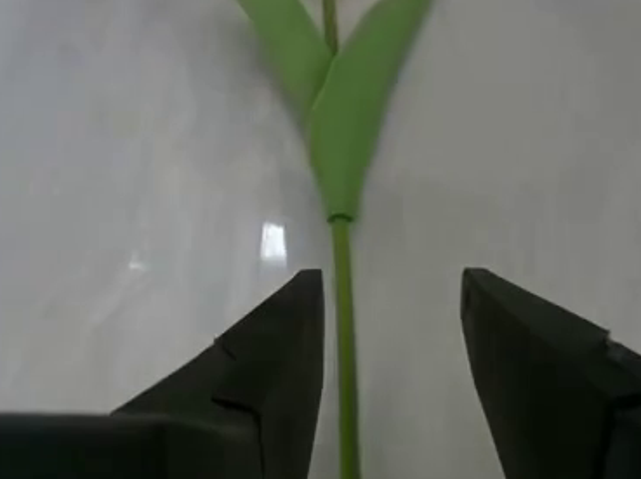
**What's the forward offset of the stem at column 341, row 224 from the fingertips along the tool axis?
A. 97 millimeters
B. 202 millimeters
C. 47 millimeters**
C. 47 millimeters

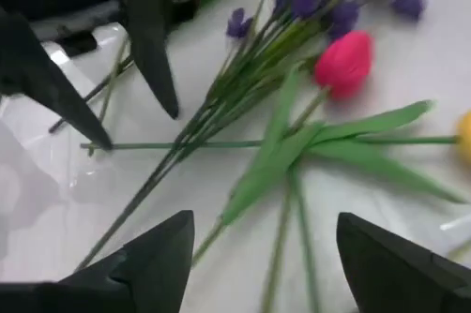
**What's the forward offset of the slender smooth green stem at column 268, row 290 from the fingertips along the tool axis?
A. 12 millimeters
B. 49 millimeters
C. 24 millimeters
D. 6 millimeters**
B. 49 millimeters

